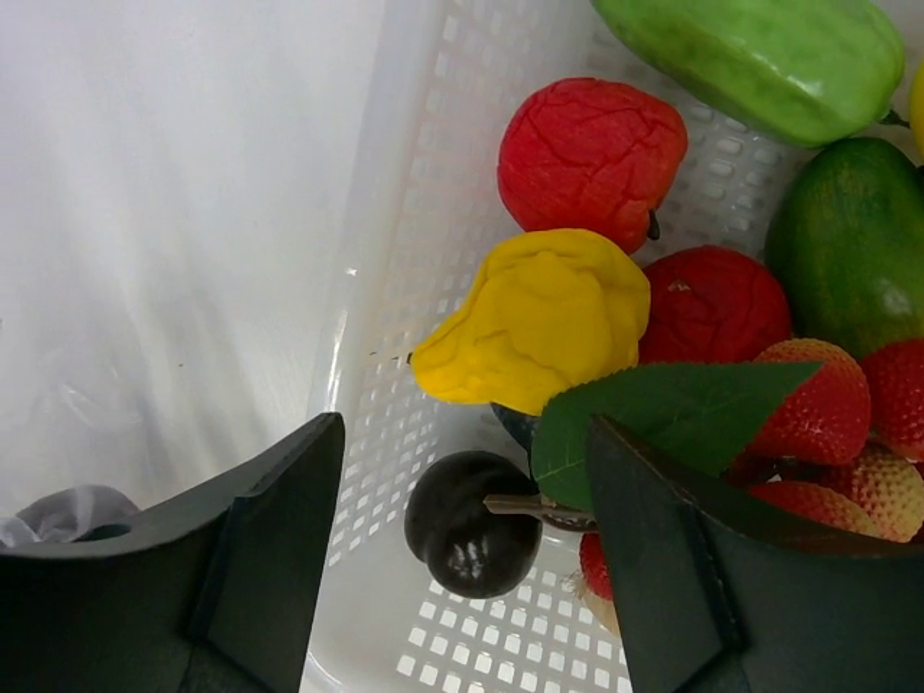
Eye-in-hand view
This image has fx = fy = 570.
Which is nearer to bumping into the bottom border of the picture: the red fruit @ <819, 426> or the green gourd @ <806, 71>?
The red fruit.
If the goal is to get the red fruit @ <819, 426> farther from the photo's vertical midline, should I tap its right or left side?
Left.
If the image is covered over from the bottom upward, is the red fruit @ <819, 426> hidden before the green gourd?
Yes.
